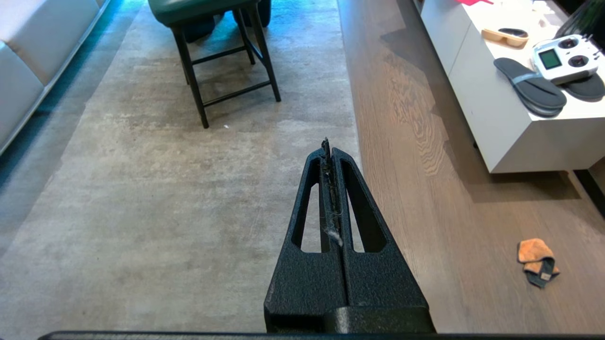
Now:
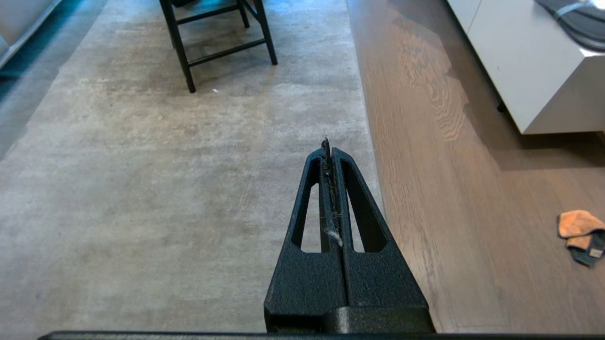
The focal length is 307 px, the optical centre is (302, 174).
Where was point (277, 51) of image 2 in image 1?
[280, 88]
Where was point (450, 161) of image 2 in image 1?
[430, 194]
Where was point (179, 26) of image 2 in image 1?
[194, 65]
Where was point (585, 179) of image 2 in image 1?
[544, 210]
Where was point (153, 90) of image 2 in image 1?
[171, 125]
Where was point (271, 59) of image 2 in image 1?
[275, 96]
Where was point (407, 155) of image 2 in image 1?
[393, 188]
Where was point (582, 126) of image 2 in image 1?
[539, 167]
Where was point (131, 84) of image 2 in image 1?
[151, 119]
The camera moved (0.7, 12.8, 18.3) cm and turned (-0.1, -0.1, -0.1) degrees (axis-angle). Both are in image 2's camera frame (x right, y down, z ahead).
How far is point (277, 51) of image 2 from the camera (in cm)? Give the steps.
Same point in image 1: (280, 88)
Lens distortion: small
Corrected for the turn = (280, 88) rotated by (0.1, 0.1, 0.1) degrees = (281, 87)
Disparity in y = 87 - 51 = 36 px
Pixels from centre = 87 - 174 = -87 px
Depth = (focal length * move down - pixels from centre * move ahead) / disparity = (307 * 12.8 - (-87) * 18.3) / 36 = (3929.6 - (-1592.1)) / 36 = 5521.7 / 36 = 153.4 cm
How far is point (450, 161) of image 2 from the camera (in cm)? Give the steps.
Same point in image 1: (430, 194)
Lens distortion: small
Corrected for the turn = (430, 194) rotated by (0.1, 0.1, 0.1) degrees = (431, 194)
Disparity in y = 194 - 161 = 33 px
Pixels from centre = 194 - 174 = 20 px
Depth = (focal length * move down - pixels from centre * move ahead) / disparity = (307 * 12.8 - 20 * 18.3) / 33 = (3929.6 - 366) / 33 = 3563.6 / 33 = 108.0 cm
